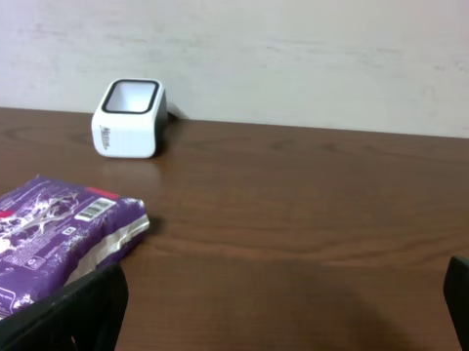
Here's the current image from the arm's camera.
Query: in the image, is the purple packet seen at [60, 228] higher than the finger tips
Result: Yes.
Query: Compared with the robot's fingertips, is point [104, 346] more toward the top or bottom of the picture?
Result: Bottom.
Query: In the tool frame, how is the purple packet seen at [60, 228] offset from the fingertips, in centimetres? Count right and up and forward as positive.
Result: (-17.9, -7.5, 14.0)
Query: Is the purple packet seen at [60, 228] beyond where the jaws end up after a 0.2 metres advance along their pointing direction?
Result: No.
